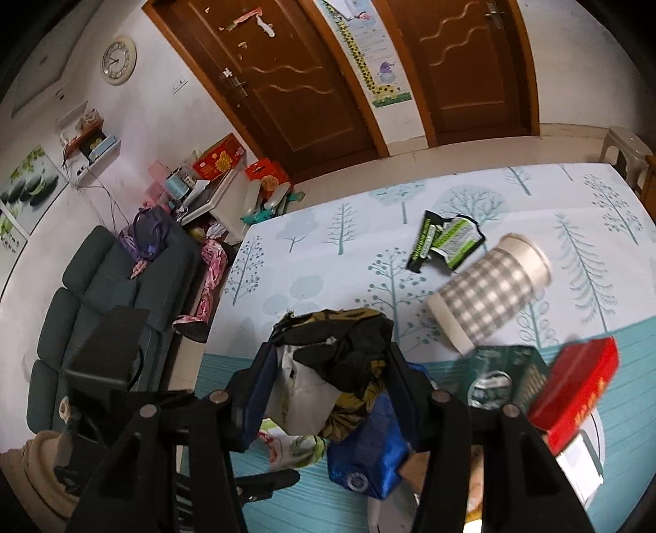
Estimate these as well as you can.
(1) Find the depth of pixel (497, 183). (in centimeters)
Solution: 25.0 centimeters
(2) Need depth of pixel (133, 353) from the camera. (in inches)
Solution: 3.8 inches
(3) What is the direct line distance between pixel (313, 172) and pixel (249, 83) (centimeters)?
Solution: 90.1 centimeters
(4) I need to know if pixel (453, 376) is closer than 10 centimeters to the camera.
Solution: no
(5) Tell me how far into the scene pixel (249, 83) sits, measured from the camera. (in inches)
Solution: 52.3 inches
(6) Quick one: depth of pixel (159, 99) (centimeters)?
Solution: 120.0 centimeters
